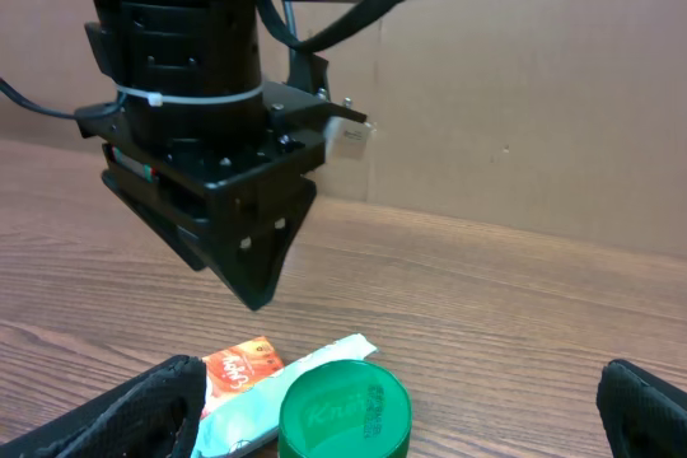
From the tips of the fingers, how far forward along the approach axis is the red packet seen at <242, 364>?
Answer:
approx. 155 mm
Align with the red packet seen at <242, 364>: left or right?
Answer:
left
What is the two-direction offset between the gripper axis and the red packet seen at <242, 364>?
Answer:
left by 117 mm and down by 141 mm
